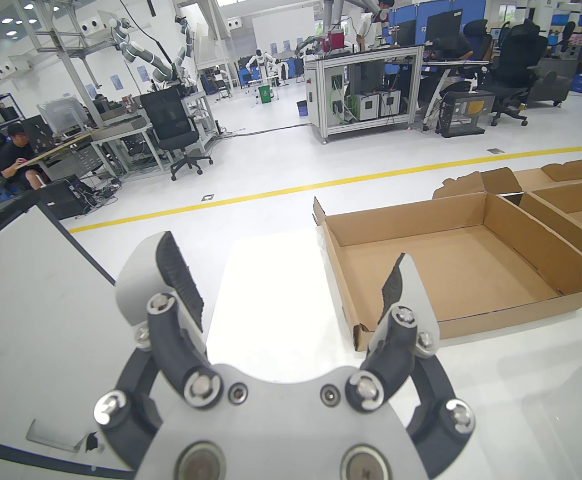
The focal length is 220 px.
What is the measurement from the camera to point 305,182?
2.248 meters

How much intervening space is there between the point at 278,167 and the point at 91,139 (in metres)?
2.863

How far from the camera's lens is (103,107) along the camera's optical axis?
356.5 centimetres

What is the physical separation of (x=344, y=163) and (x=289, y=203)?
0.920 m

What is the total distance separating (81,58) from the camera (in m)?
3.058

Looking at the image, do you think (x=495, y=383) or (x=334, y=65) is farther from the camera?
(x=334, y=65)

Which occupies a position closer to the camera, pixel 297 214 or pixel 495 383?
pixel 495 383

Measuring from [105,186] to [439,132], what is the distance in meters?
4.705

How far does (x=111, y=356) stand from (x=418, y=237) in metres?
0.738

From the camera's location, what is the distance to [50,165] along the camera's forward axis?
2.635 metres

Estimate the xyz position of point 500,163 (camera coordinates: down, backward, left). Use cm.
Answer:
(-75.5, -193.1, -207.2)

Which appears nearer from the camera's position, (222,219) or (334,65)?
(222,219)

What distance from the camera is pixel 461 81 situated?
258.3 centimetres

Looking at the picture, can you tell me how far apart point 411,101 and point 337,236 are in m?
3.417

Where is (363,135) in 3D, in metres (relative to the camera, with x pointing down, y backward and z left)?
(-1.467, -2.944, -1.108)

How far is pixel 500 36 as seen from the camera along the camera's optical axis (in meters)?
2.508

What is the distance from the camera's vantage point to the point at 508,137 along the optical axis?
7.572ft

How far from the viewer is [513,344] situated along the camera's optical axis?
243 mm

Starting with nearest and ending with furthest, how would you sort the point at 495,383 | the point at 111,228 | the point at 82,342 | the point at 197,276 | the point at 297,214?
the point at 495,383
the point at 82,342
the point at 197,276
the point at 297,214
the point at 111,228

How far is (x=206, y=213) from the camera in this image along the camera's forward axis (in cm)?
210.3

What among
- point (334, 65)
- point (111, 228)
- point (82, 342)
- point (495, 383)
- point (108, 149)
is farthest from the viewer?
point (108, 149)

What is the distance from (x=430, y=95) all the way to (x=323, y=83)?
5.248ft

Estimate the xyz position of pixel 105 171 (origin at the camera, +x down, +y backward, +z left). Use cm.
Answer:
(-122.6, -361.0, 306.9)
